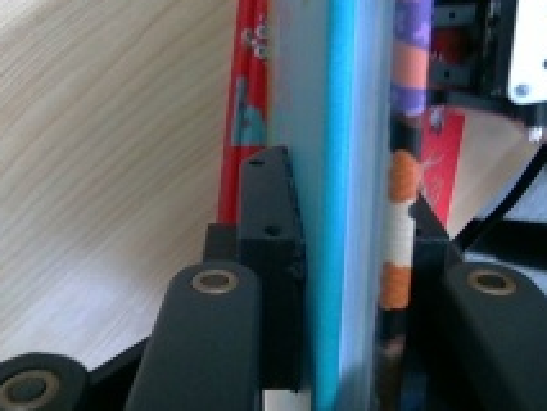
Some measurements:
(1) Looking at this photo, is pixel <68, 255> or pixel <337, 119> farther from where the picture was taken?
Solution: pixel <68, 255>
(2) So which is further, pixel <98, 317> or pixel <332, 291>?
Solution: pixel <98, 317>
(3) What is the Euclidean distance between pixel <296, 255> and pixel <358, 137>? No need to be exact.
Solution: around 2 centimetres
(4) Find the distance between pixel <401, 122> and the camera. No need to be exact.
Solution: around 7 centimetres
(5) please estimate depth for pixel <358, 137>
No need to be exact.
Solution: around 7 centimetres
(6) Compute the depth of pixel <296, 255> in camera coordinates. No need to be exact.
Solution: around 8 centimetres
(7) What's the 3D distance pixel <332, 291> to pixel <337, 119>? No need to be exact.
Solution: around 2 centimetres
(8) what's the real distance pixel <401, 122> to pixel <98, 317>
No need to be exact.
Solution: around 27 centimetres
